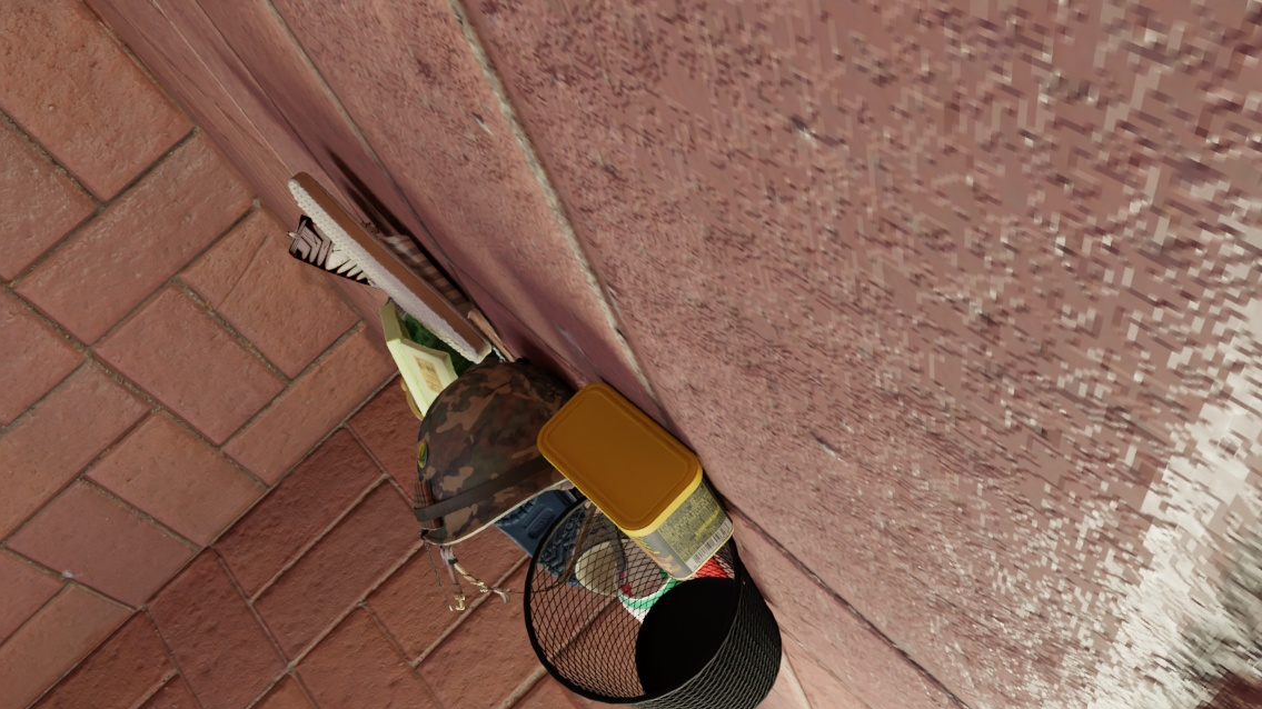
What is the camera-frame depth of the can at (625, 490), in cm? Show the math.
Edges: (564, 404), (718, 550)
Real size across the view ≈ 16.1 cm
Apparent size = √((718 - 564)² + (550 - 404)²) = 212 px
Focal length ≈ 1020 px
Depth = focal length × real size / apparent size = 1020 × 16.1 / 212 = 77.5 cm
